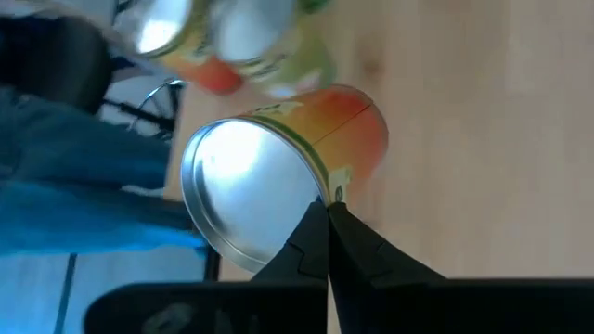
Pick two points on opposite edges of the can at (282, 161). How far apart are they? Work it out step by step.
True span ≈ 11.5 cm
Edge pixels: (195, 223), (370, 99)
Span in pixels = √((370 - 195)² + (223 - 99)²) = 214 px
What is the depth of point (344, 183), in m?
0.12
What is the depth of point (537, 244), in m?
0.31
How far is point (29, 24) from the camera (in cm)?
94.8
